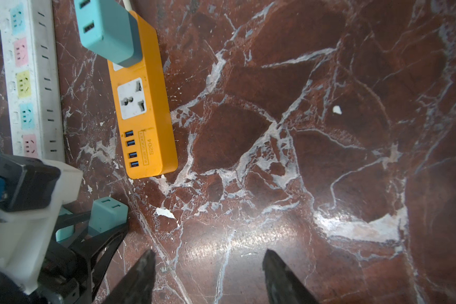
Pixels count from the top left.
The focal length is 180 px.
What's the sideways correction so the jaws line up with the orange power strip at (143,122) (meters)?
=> left by 0.063
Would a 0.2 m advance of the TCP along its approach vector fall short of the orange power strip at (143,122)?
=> no
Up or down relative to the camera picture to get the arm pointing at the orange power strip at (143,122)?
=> up
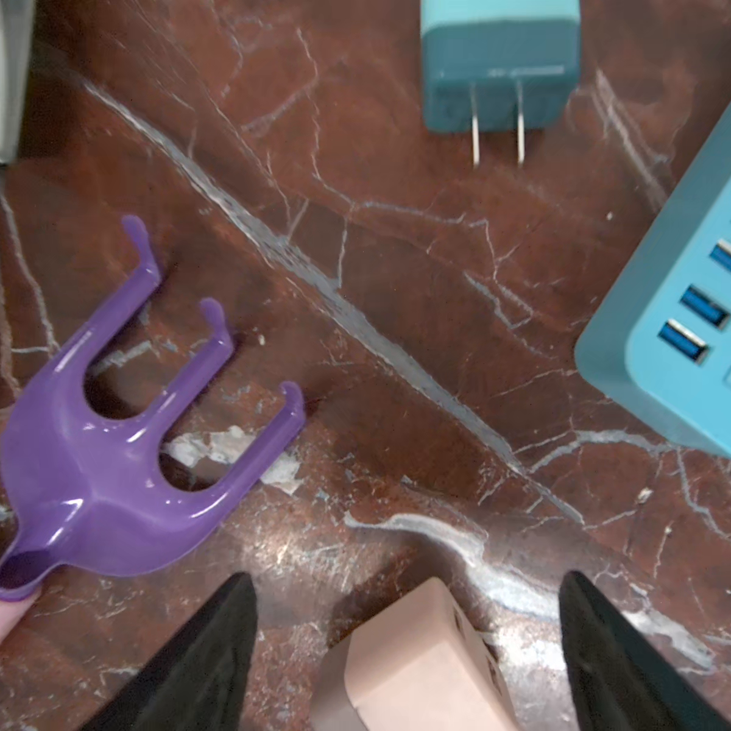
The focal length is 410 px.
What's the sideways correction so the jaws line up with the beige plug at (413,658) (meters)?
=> right by 0.002
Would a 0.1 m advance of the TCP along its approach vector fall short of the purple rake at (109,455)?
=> no
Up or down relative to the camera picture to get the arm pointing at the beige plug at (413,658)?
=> down
